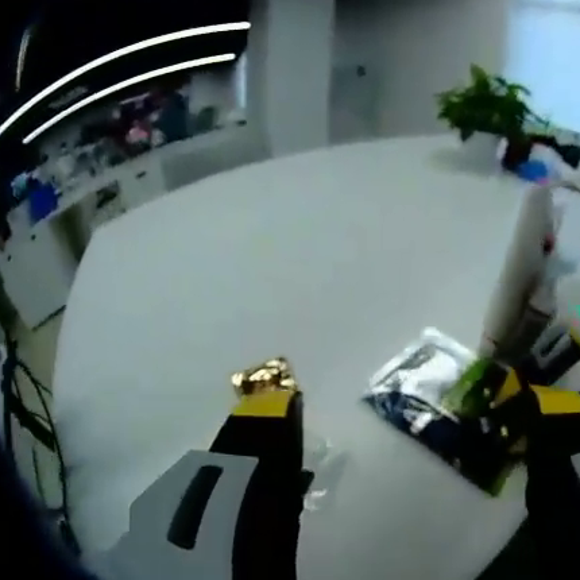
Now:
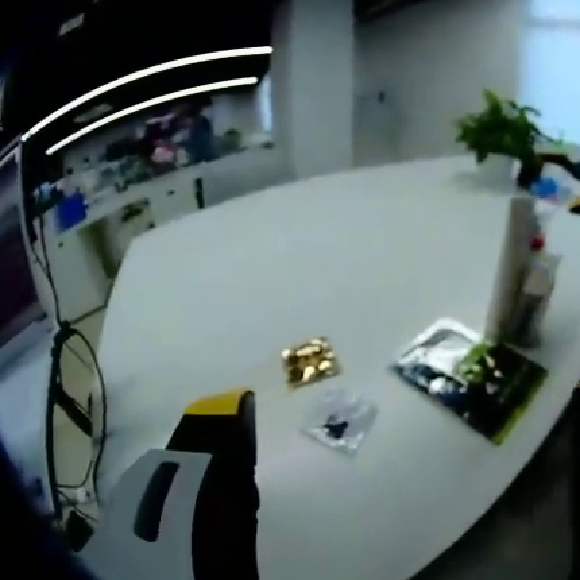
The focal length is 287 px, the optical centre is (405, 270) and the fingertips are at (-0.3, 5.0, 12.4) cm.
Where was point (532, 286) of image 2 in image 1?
[540, 299]
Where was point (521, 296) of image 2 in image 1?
[526, 310]
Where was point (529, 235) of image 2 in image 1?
[537, 236]
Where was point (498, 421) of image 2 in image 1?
[494, 467]
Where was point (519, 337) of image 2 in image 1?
[518, 356]
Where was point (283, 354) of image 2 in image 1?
[235, 379]
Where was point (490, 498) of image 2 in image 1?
[483, 561]
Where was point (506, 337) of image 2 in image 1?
[503, 357]
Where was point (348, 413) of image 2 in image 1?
[313, 460]
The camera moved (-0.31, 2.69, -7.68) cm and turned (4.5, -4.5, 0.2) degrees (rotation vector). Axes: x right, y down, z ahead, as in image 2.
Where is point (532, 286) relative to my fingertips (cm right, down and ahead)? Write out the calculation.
Same point in image 1: (540, 299)
Lens distortion: large, but it mostly cancels out here
Corrected for the turn = (540, 299) rotated by (-4.5, 4.5, -0.2) degrees = (571, 323)
Parallax in x = 571 - 532 = 39 px
Pixels from centre = 571 - 405 = 166 px
Depth = (focal length * move right - pixels from centre * move ahead) / parallax = (287 * (-0.31) - 166 * (-7.68)) / 39 = (-88.97 - (-1274.88)) / 39 = 1185.91 / 39 = 30.4 cm
Right of the camera ≈ 14.3 cm
Down from the camera ≈ 1.9 cm
From the fingertips = (right, down, depth) - fingertips = (14.3, 1.9, 30.4) - (-0.3, 5.0, 12.4) = (14.6, -3.1, 18.0) cm
Between the fingers? no
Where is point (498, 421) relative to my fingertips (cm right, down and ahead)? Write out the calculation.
Same point in image 1: (494, 467)
Lens distortion: too large to triangulate
Estimated depth ≈ 24.7 cm
Right of the camera ≈ 9.2 cm
Down from the camera ≈ 15.1 cm
From the fingertips = (right, down, depth) - fingertips = (9.2, 15.1, 24.7) - (-0.3, 5.0, 12.4) = (9.5, 10.1, 12.3) cm
Between the fingers? no
